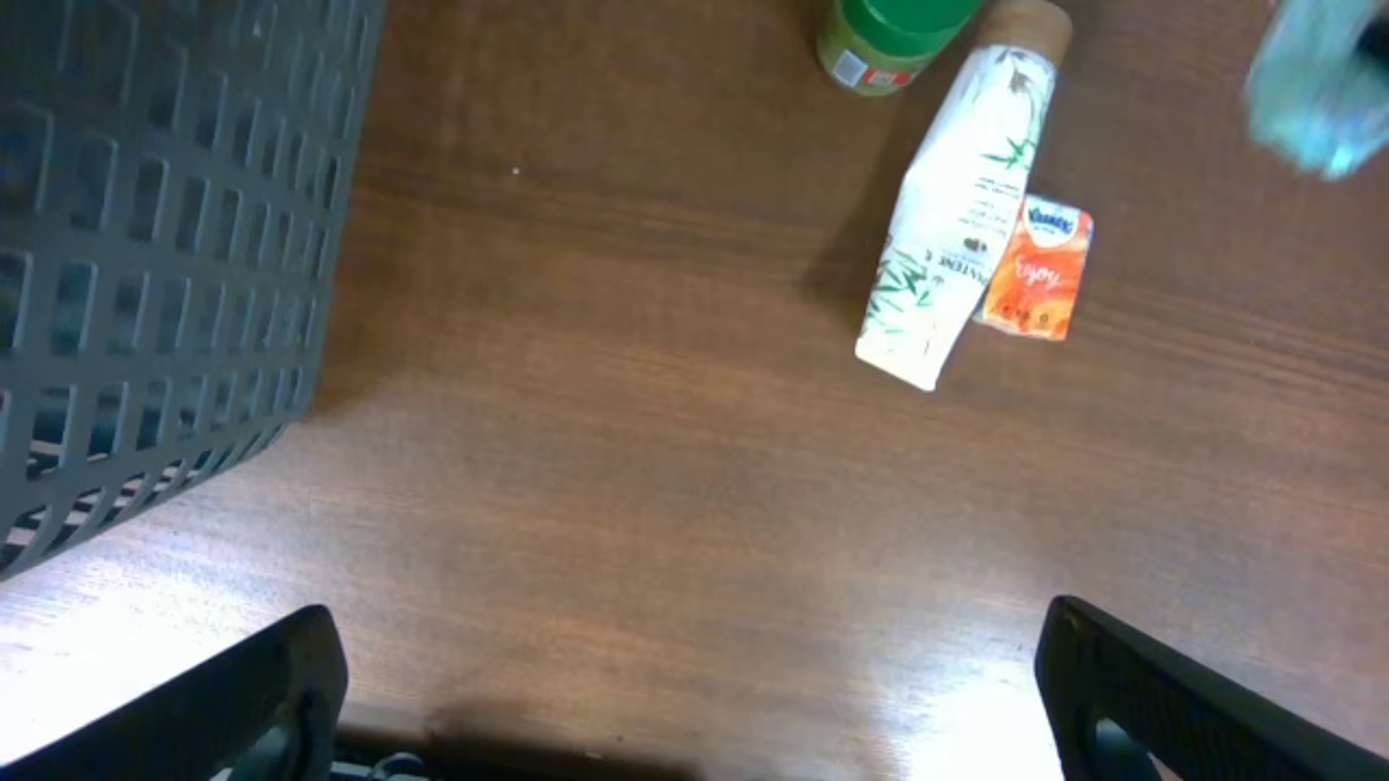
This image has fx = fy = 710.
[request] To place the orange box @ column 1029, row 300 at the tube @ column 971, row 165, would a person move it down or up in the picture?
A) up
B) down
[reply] A)
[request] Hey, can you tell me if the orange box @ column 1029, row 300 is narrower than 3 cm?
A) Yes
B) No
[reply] B)
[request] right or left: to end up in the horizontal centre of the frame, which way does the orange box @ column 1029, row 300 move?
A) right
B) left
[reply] B)
